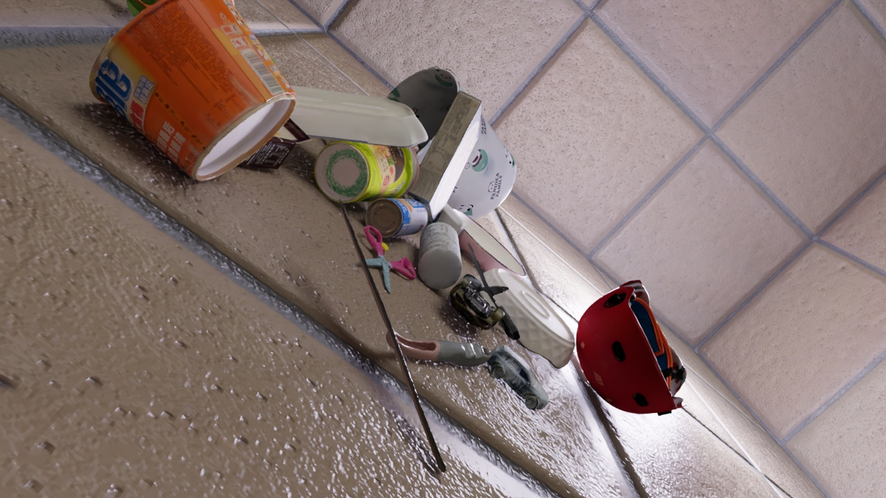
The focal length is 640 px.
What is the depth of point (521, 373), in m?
0.732
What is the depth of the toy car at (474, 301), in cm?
83.2
